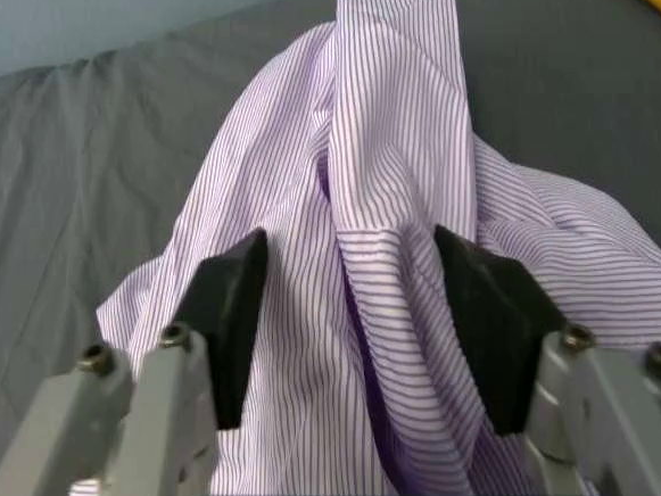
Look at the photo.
| straight-line distance the spot at pixel (409, 179) to the spot at pixel (365, 50) (meters) | 0.048 |
| straight-line distance the spot at pixel (456, 179) to the spot at pixel (233, 93) (meters) | 0.256 |
| straight-line distance the spot at pixel (353, 411) to the spot at pixel (323, 132) (meters) | 0.084 |
| farther from lens, the spot at pixel (323, 132) or the spot at pixel (353, 411) | spot at pixel (323, 132) |
| sensor-to-spot at pixel (456, 179) distance (meters) | 0.161 |
| the spot at pixel (405, 398) vs the spot at pixel (365, 50) nearer camera | spot at pixel (405, 398) |
| lens-to-spot at pixel (233, 93) distance (meters) | 0.352 |
